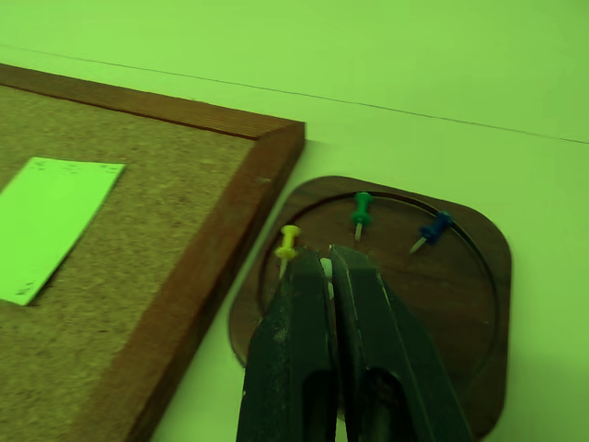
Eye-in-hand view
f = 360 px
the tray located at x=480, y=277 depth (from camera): 5 in.
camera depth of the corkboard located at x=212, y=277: 5 in.
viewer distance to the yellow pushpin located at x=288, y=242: 6 in.
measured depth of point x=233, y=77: 10 in.
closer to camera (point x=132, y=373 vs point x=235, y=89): Point x=132, y=373.
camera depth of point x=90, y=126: 8 in.
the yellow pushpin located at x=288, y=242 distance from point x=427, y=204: 2 in.
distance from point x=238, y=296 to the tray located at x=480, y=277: 3 in.
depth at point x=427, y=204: 6 in.
